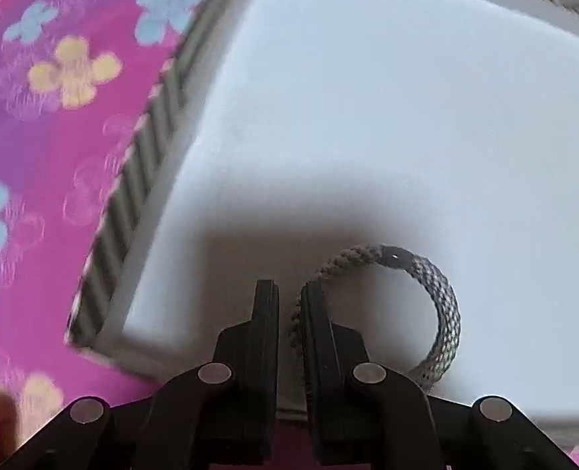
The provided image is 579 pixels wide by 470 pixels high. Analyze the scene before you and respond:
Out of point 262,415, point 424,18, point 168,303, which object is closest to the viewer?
point 262,415

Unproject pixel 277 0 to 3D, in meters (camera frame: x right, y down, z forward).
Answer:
(-0.006, -0.119, 0.184)

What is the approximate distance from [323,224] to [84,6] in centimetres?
18.8

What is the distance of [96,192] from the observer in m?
0.154

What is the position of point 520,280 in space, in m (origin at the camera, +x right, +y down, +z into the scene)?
(0.090, 0.020, 0.143)

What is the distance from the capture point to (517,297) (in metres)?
0.140

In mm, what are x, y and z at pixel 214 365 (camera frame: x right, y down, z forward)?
(-16, 28, 82)

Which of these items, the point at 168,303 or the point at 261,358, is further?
the point at 168,303

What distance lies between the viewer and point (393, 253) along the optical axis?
0.475ft

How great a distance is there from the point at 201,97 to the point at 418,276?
11.2 centimetres

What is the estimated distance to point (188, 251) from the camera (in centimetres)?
14.4

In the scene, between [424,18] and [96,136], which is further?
[424,18]

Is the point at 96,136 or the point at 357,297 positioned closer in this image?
the point at 357,297

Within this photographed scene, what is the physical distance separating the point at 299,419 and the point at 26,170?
0.503 feet

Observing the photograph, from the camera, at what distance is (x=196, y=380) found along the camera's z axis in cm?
7.8

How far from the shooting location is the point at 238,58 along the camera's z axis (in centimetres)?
17.1

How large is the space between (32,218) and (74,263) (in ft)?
0.102

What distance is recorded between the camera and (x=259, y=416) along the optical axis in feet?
0.239

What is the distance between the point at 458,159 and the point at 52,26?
22.7 centimetres

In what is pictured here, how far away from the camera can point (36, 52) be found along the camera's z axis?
0.175m

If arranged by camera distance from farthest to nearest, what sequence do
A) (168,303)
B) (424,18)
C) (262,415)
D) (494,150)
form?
(424,18)
(494,150)
(168,303)
(262,415)

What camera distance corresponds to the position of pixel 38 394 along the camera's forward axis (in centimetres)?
12.7

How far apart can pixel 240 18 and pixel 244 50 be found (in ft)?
0.069
